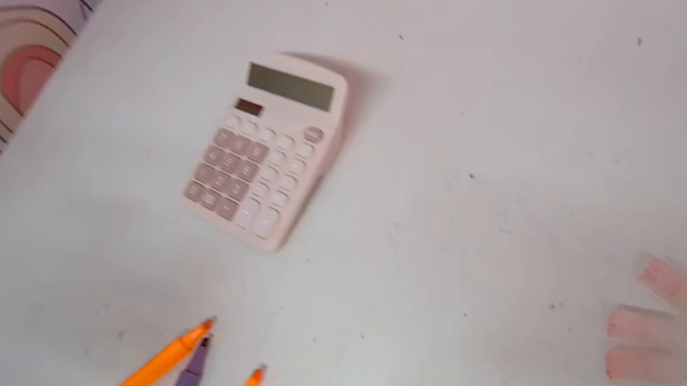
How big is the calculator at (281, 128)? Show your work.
Real size ≈ 14.7 cm
Opposite edges: (227, 230), (316, 64)
Size in the image = √((316 − 227)² + (230 − 64)²) = 188 px
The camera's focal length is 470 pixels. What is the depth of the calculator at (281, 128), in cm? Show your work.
Depth = focal length × real size ÷ size in the image = 470 × 14.7 ÷ 188 = 36.8 cm
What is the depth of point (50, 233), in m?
0.471
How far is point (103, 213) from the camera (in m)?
0.457
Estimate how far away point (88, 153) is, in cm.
50.5
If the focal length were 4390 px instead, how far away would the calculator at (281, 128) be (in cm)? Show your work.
Depth = focal length × real size ÷ size in the image = 4390 × 14.7 ÷ 188 = 343.3 cm
